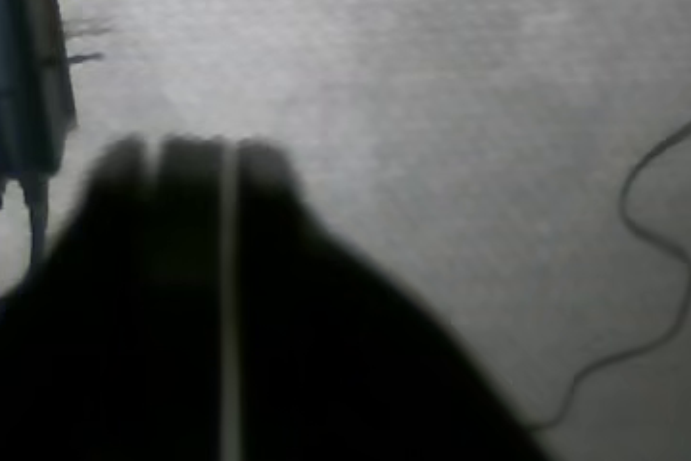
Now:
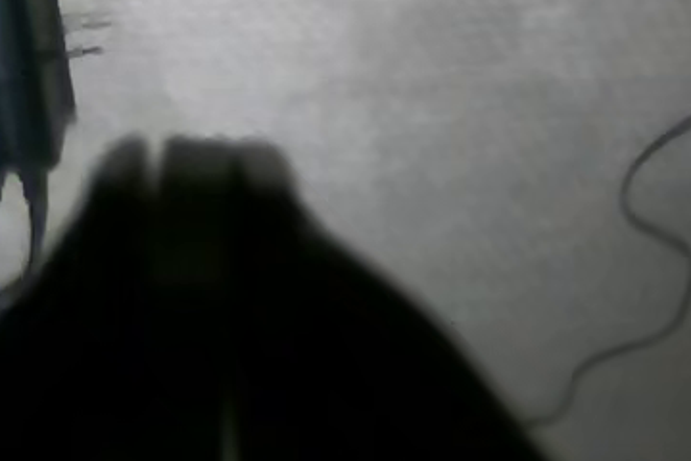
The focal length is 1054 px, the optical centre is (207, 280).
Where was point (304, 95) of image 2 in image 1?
[304, 99]
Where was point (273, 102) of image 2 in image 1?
[273, 107]
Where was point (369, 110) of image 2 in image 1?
[369, 115]
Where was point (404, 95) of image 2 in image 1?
[403, 100]
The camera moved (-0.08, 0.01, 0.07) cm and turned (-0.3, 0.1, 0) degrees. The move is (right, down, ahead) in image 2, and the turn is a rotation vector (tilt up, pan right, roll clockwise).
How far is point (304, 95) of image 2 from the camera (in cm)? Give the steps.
Match in image 1: (304, 99)
Lens distortion: small
With the camera's turn undone = (304, 99) rotated by (0.3, -0.1, 0) degrees = (302, 93)
Parallax in x = 302 - 304 = -2 px, too small to triangulate
Depth by eye: about 74.9 cm
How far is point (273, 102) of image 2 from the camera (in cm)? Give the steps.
Match in image 1: (273, 107)
Lens distortion: small
With the camera's turn undone = (273, 107) rotated by (0.3, -0.1, 0) degrees = (271, 101)
Parallax in x = 271 - 273 = -2 px, too small to triangulate
Depth by eye: about 75.3 cm
